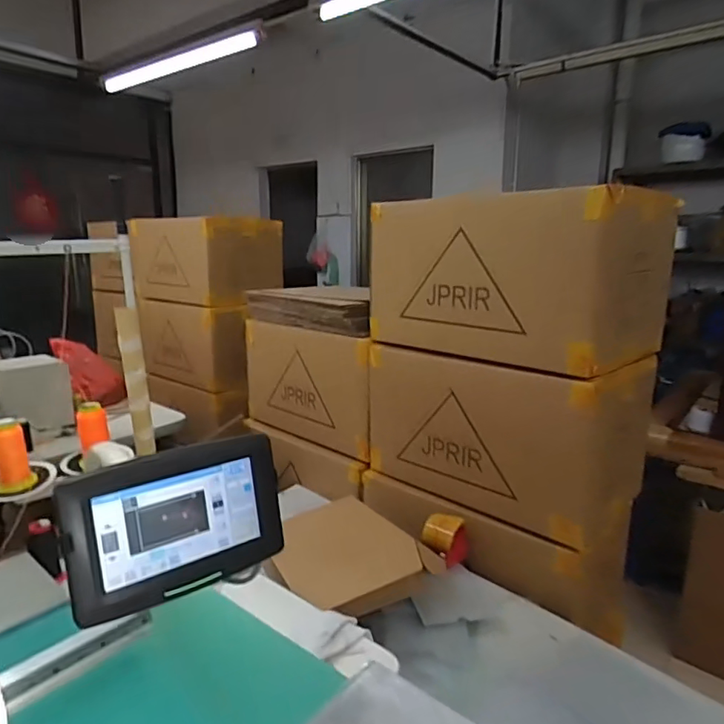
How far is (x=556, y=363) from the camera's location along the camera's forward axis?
1063mm

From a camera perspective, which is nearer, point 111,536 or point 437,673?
point 111,536

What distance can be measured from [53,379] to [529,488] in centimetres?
155.8

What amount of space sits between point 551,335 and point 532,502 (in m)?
0.357

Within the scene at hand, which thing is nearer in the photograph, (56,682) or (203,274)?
(56,682)

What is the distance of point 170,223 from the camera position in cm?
218.9

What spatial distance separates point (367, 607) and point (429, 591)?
0.410 feet

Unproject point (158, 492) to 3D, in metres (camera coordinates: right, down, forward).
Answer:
(-0.195, 0.125, 0.505)

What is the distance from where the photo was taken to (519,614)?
1.048 m

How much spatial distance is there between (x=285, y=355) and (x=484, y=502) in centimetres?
79.0

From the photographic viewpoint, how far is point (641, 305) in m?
1.134

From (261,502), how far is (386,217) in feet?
3.012

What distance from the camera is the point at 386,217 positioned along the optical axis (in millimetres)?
1310

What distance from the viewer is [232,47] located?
2.155m

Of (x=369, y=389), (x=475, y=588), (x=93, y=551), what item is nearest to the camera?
(x=93, y=551)

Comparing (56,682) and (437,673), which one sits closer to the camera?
(56,682)

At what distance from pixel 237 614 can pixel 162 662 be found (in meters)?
0.095

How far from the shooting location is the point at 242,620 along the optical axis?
65.9cm

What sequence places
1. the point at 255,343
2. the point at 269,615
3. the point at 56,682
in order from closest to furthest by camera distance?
1. the point at 56,682
2. the point at 269,615
3. the point at 255,343

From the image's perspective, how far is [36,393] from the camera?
1.772m

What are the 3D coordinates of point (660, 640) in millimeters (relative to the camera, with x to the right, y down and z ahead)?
(943, 879, 1667)

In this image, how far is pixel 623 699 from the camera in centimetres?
86.1

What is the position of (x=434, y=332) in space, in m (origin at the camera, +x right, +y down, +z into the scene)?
(0.177, -0.072, 1.293)
